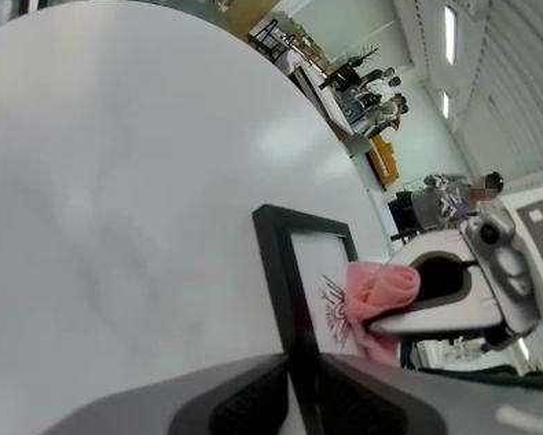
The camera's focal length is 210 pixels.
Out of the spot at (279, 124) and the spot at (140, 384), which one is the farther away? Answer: the spot at (279, 124)
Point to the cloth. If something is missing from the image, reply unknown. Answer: (378, 291)
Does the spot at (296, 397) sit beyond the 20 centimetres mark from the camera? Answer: nope
